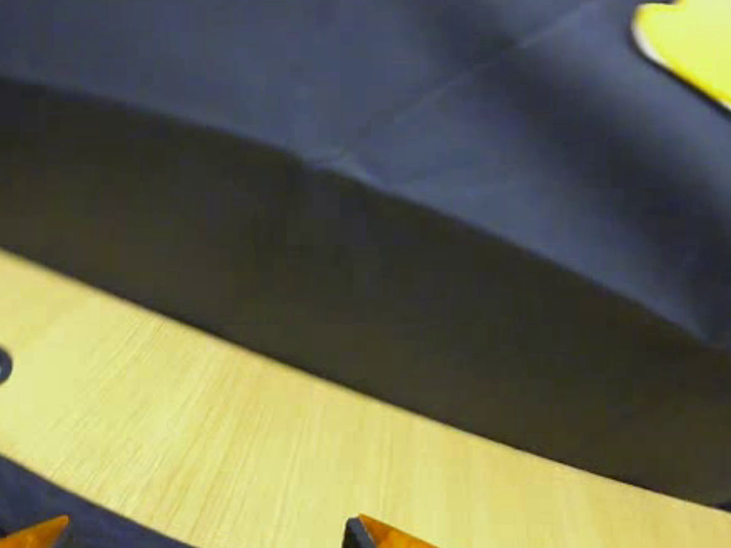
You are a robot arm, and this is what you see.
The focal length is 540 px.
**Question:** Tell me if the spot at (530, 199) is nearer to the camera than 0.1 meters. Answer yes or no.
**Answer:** no

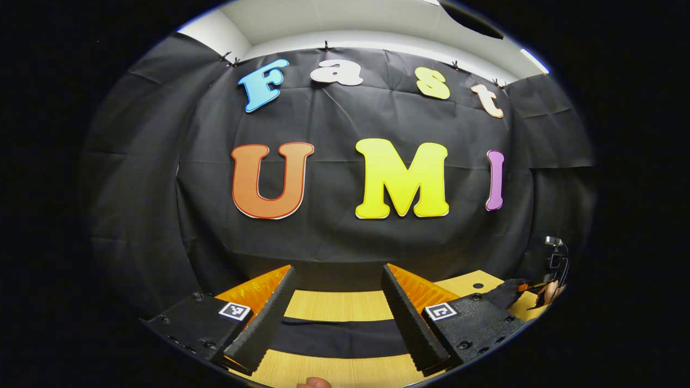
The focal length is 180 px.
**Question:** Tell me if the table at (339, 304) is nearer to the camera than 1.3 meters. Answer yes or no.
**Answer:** yes

